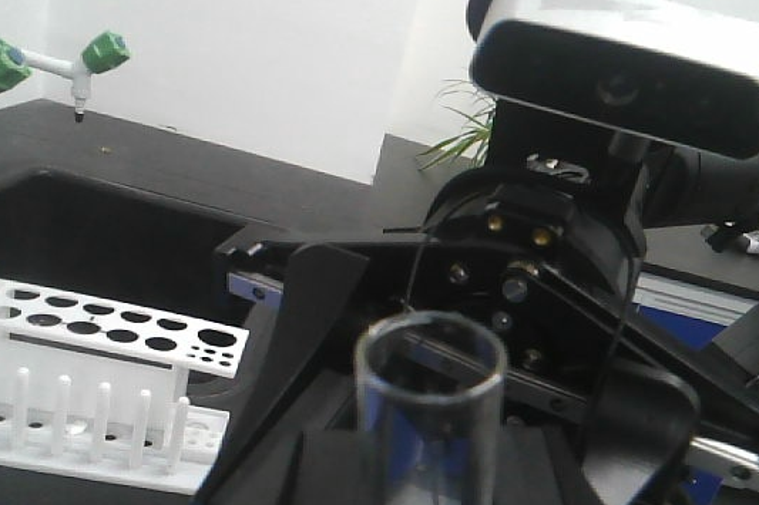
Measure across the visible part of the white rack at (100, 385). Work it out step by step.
Physical span ~ 13.7 cm
Edges: (84, 477), (116, 302)
Span in the image = sqrt((116 - 84)**2 + (477 - 302)**2) = 178 px
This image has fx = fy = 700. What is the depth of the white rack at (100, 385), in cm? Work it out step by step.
Distance from the camera = focal length * physical span / span in the image = 700 * 13.7 / 178 = 53.9 cm
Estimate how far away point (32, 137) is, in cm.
120.5
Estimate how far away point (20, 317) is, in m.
0.517
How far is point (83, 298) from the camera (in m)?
0.571
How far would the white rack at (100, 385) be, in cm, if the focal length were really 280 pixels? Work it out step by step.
Distance from the camera = focal length * physical span / span in the image = 280 * 13.7 / 178 = 21.6 cm
